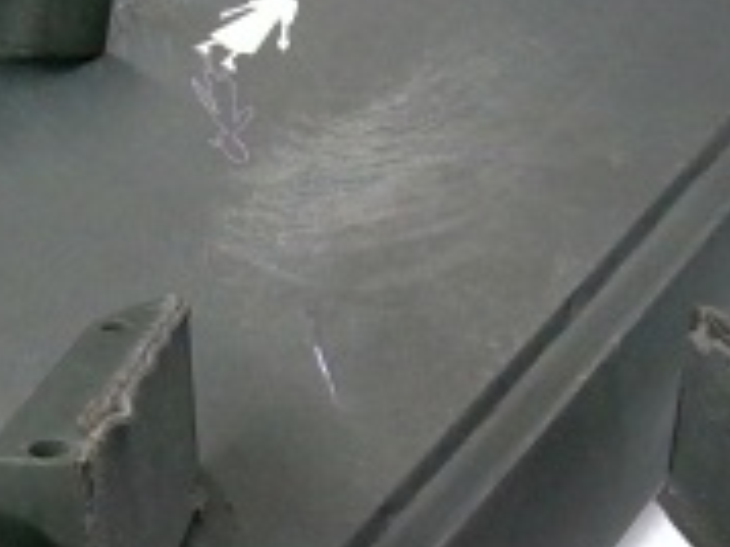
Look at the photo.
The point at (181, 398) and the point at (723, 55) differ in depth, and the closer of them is the point at (181, 398).
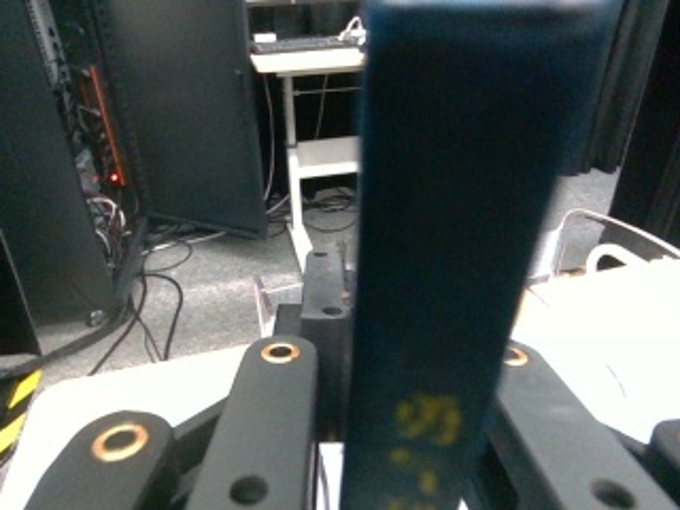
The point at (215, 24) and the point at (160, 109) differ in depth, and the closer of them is the point at (215, 24).
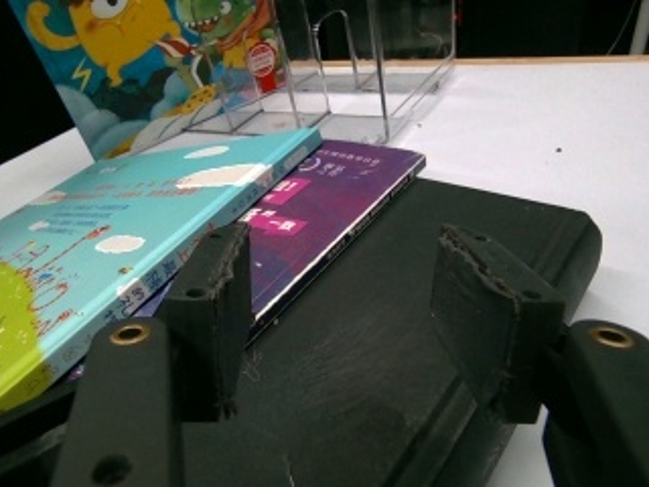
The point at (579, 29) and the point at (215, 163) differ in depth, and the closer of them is the point at (215, 163).
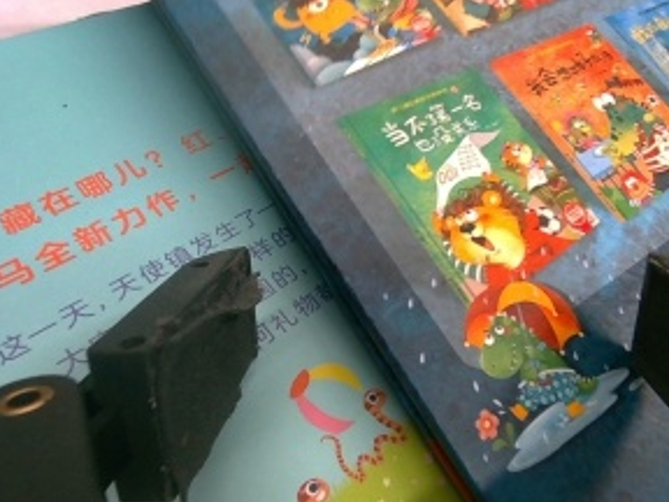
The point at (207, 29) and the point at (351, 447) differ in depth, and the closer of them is the point at (351, 447).
